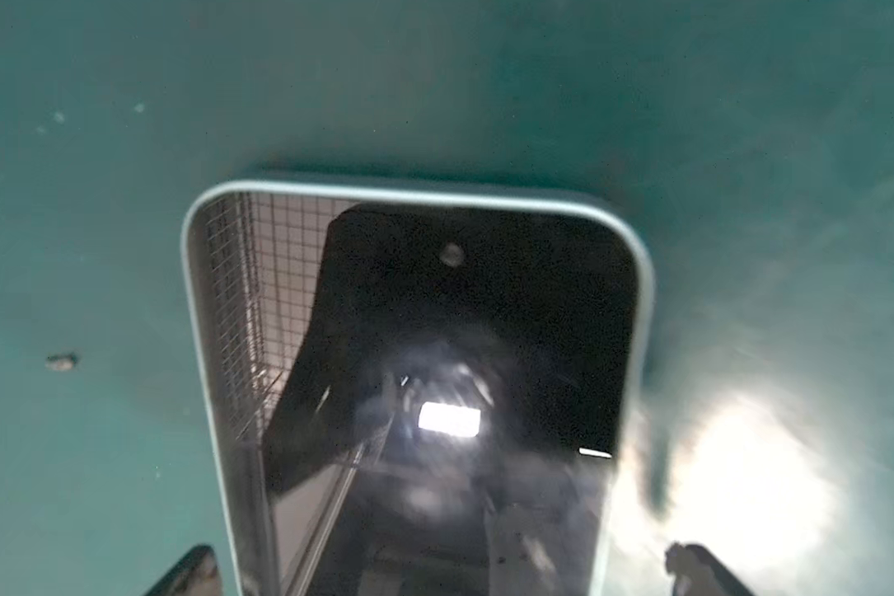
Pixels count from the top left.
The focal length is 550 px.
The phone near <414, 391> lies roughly 3.0 cm from the fingertips.
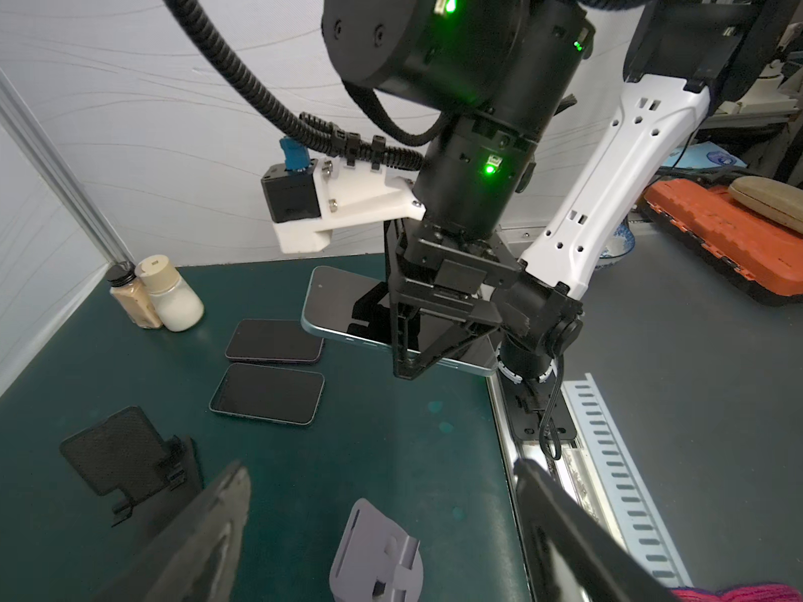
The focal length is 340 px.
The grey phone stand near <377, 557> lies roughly 22.6 cm from the fingertips.
